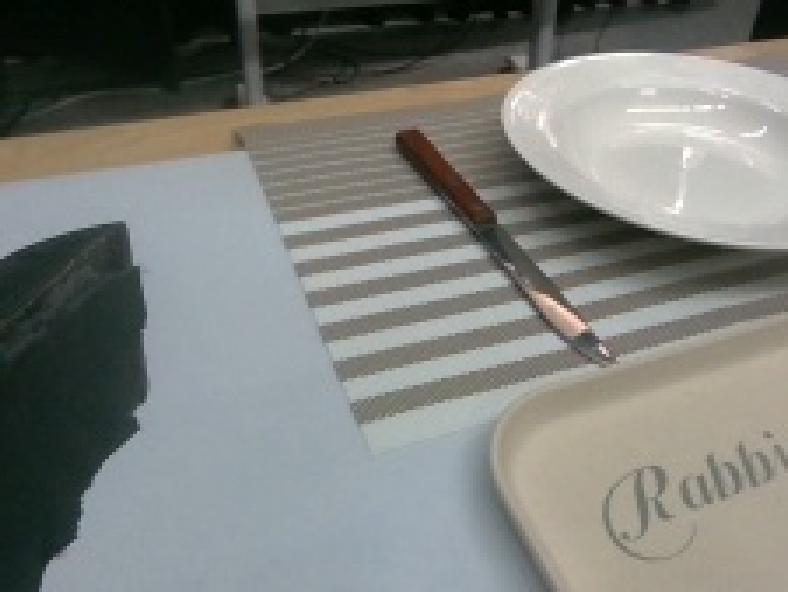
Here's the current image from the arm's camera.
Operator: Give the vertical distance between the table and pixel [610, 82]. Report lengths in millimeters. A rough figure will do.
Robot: 31
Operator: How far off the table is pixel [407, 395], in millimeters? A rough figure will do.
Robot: 0
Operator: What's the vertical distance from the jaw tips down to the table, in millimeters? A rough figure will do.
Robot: 143
